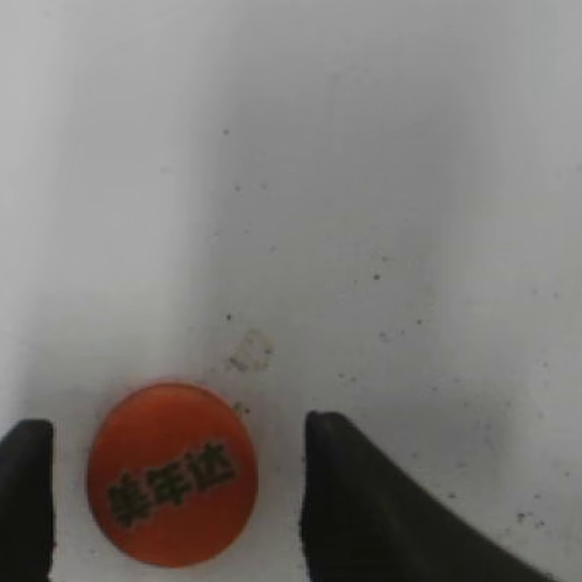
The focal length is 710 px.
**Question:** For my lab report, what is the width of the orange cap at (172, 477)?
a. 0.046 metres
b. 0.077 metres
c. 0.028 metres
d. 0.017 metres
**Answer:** c.

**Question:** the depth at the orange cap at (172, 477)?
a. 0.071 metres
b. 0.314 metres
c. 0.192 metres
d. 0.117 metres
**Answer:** d.

